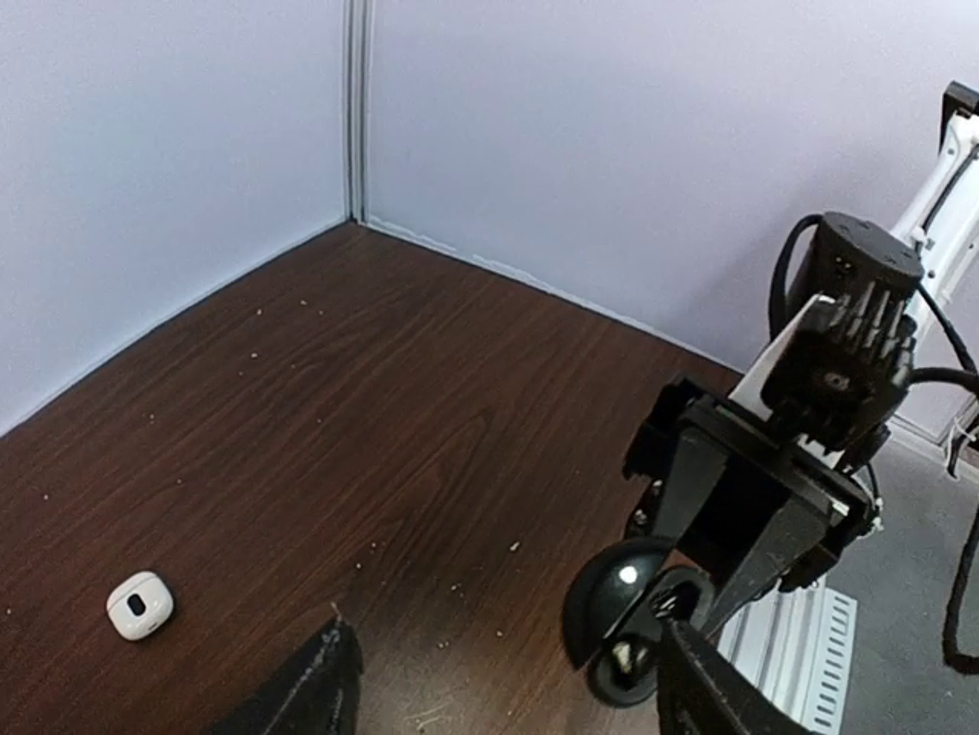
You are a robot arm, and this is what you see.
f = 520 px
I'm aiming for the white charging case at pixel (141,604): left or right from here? Left.
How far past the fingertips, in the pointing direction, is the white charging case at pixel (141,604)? 13.1 cm.
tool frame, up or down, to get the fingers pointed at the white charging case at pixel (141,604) Down.
